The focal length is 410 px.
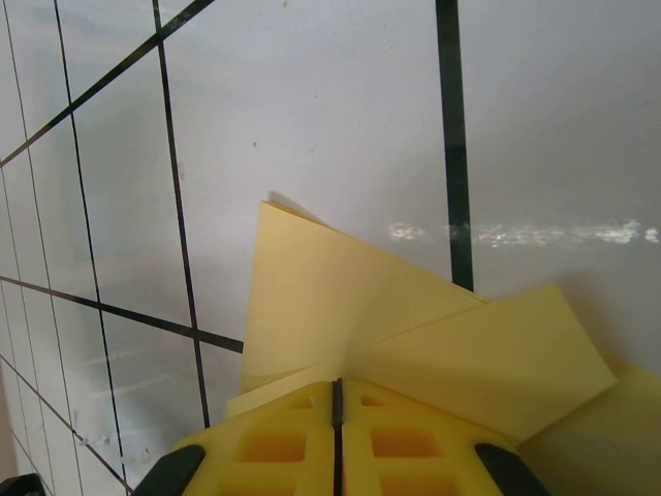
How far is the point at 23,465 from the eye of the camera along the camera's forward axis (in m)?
0.48

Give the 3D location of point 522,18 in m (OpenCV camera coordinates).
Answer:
(0.028, -0.035, 0.060)

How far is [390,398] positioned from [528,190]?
0.05 metres

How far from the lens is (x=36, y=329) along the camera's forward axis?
1.075 feet

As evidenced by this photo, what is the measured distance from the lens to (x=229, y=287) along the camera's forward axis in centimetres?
12.3

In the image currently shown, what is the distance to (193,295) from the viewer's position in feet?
0.46

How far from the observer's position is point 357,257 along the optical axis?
0.09 m

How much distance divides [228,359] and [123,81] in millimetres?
113

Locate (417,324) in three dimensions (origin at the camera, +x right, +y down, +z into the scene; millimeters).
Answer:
(17, 14, 79)

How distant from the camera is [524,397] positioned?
2.63 inches

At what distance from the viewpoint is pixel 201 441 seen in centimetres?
6.5

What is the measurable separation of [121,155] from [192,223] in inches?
2.37

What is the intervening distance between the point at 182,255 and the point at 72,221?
0.12 meters

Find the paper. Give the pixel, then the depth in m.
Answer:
[341,310], 0.092 m

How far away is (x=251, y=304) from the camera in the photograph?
4.55 inches

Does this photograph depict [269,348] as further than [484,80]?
Yes

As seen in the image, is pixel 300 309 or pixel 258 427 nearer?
pixel 258 427

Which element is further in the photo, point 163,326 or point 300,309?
point 163,326
